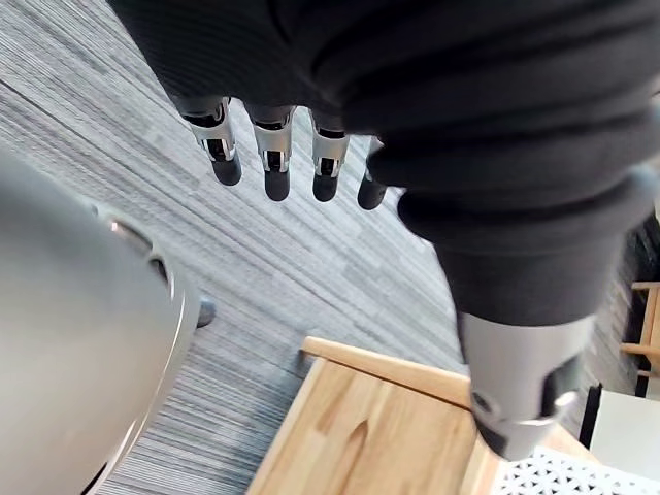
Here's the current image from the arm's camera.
viewer distance to pixel [453, 293] ... 0.069 m
farther from camera (pixel [264, 317] vs pixel [62, 470]) ... pixel [264, 317]
pixel [239, 460] depth ... 0.547 m
pixel [62, 470] ↔ pixel [239, 460] distance ... 0.483 m
